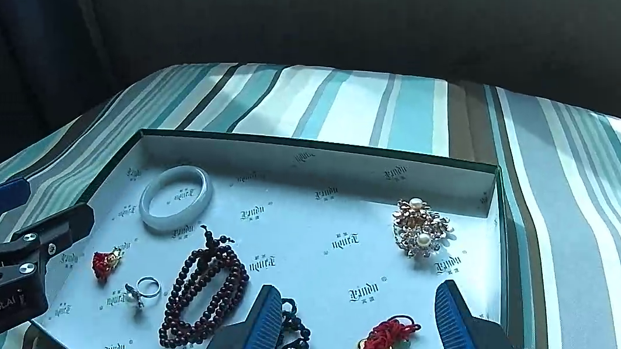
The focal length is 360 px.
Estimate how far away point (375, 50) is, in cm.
66.7
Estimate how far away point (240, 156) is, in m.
0.296
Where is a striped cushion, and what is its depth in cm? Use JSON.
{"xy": [618, 221], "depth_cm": 26.2}
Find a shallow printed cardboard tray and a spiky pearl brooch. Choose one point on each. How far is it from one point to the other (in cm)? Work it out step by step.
Shallow printed cardboard tray: pixel (308, 157), depth ≈ 28.4 cm
Spiky pearl brooch: pixel (420, 229), depth ≈ 23.9 cm
Offset in the image plane ≈ 9.8 cm
Depth offset = 28.4 - 23.9 = 4.5 cm
Total distance = sqrt(offset in the image plane^2 + depth offset^2) = sqrt(9.8^2 + 4.5^2) = 10.8 cm
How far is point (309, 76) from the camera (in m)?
0.434
